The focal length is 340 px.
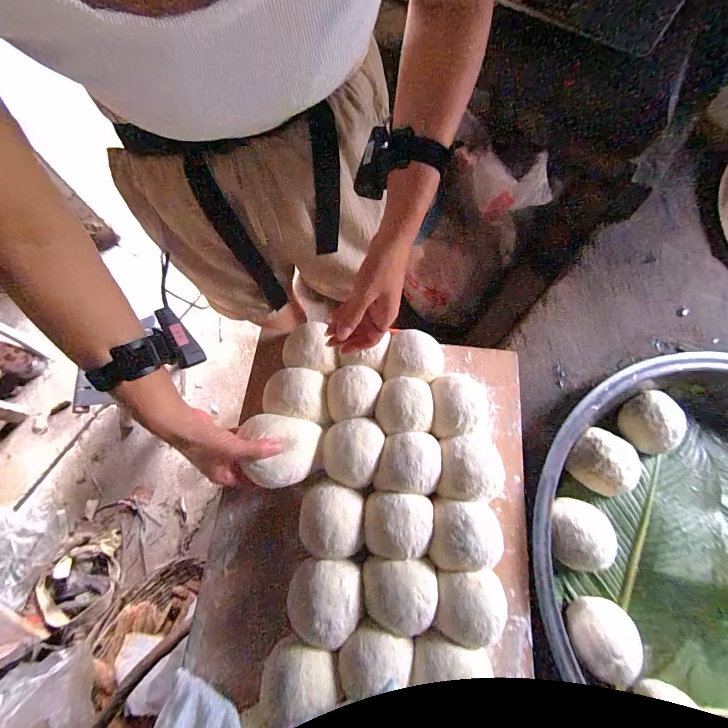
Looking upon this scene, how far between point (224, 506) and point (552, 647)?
1.448 ft

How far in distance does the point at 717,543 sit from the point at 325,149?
2.477 feet

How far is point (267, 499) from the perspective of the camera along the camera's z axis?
46.3 cm

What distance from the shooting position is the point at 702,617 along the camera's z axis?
1.540 ft

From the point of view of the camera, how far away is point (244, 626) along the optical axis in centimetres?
41.4

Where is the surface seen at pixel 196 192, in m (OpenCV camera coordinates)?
(-0.195, -0.199, 0.399)

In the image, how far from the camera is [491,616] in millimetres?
371

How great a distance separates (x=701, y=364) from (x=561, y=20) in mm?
572

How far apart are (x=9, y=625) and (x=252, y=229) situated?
4.414 feet

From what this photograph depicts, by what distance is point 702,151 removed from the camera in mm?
634

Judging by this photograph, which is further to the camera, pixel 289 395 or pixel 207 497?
pixel 207 497

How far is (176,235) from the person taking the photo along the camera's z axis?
470 mm

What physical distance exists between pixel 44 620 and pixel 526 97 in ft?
5.646

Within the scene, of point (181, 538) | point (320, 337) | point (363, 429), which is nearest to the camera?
point (363, 429)

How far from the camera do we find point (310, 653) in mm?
375

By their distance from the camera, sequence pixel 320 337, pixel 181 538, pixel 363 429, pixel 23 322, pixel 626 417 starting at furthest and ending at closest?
pixel 23 322, pixel 181 538, pixel 626 417, pixel 320 337, pixel 363 429

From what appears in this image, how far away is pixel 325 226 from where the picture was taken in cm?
47.2

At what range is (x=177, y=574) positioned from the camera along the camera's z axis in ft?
3.195

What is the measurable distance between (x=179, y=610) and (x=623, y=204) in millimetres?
1394

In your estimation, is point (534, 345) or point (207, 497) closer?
point (534, 345)

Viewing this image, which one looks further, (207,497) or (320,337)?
(207,497)

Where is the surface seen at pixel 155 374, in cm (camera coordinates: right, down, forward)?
(-22.5, 1.1, 37.1)

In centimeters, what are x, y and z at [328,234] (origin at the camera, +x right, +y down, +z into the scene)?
(-5.1, -18.4, 48.6)
